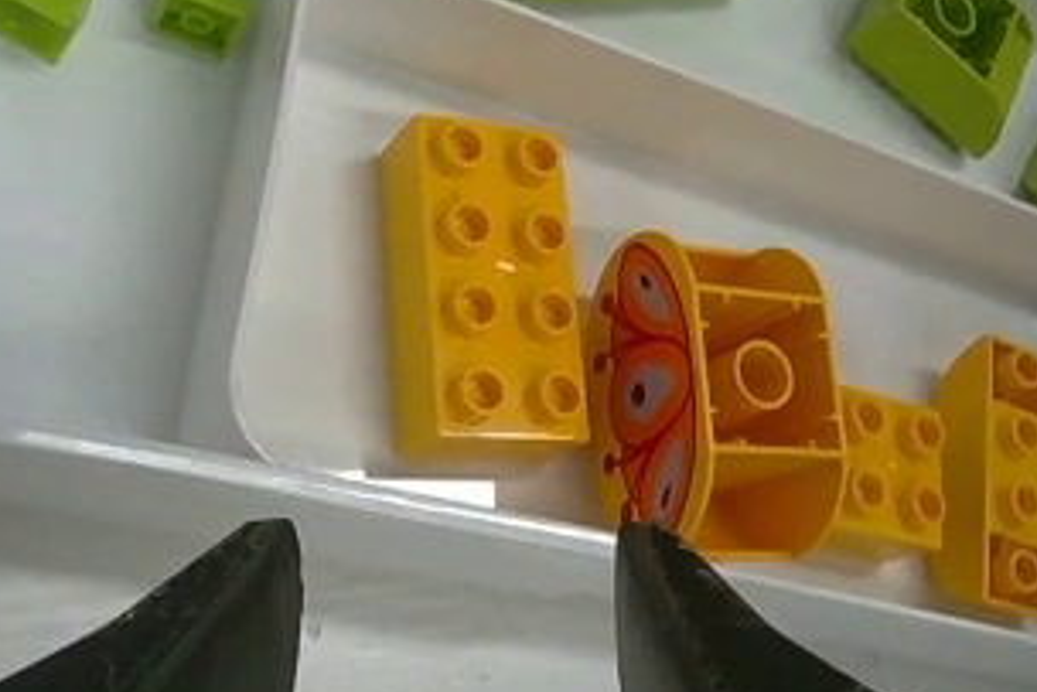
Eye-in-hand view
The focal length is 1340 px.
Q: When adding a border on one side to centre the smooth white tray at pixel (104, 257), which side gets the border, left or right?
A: left
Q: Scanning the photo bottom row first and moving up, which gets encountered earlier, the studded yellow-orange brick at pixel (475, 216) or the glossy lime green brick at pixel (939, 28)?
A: the studded yellow-orange brick
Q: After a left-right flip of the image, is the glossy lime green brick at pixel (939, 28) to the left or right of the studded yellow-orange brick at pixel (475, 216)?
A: left
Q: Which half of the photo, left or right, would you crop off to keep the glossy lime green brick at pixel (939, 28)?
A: left
